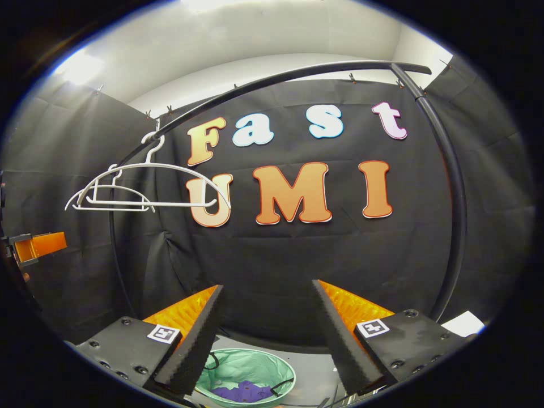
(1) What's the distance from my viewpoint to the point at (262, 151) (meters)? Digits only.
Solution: 0.975
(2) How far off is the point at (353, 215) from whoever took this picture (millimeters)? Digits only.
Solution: 822
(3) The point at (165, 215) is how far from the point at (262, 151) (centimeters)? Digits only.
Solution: 77.5
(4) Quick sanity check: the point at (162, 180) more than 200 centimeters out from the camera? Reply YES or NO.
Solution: NO.
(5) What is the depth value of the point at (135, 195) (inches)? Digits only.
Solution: 32.1
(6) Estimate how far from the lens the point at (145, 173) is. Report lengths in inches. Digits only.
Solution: 39.2
